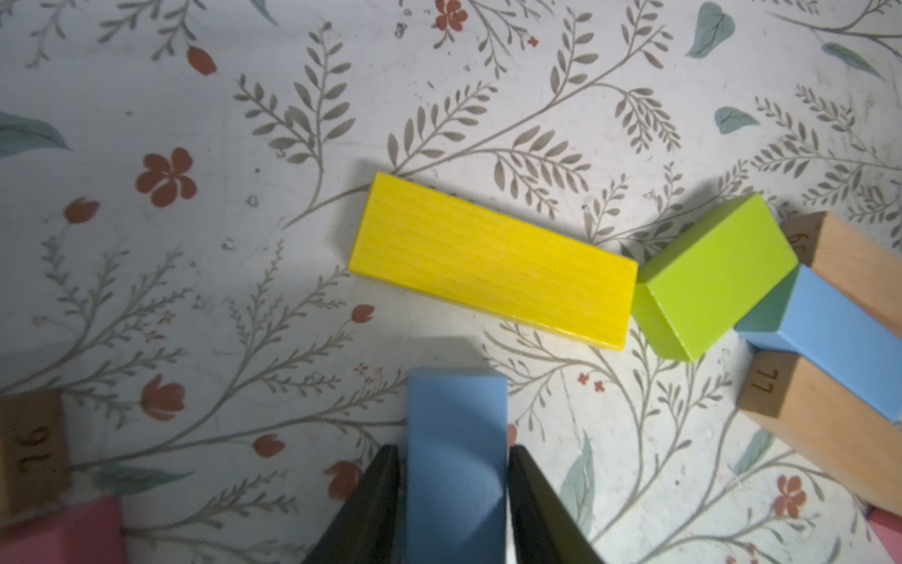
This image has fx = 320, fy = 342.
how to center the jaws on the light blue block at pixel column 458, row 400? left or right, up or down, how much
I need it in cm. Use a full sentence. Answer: To face the light blue block at pixel column 458, row 400 head-on, the hand should translate 0.2 cm right and 2.0 cm up.
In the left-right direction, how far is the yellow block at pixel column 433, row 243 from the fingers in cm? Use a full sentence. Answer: Compared with the fingertips, the yellow block at pixel column 433, row 243 sits off to the side by 0.5 cm left.
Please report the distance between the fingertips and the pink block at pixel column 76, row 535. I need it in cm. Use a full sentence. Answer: Distance from the claw tips to the pink block at pixel column 76, row 535 is estimated at 9.0 cm.
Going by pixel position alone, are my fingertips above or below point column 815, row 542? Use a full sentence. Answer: The fingertips appear above point column 815, row 542 in the photo.
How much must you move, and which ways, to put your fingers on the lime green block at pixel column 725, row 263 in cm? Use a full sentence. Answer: Relative to the gripper's fingertips, the lime green block at pixel column 725, row 263 is positioned 9.7 cm right, 4.3 cm up and 4.0 cm forward.
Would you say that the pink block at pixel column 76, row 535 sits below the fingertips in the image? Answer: Yes.
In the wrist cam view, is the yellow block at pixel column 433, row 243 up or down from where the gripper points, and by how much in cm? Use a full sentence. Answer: The up/down move of the end effector in its own frame that lines it up with the yellow block at pixel column 433, row 243 is 5.5 cm up.
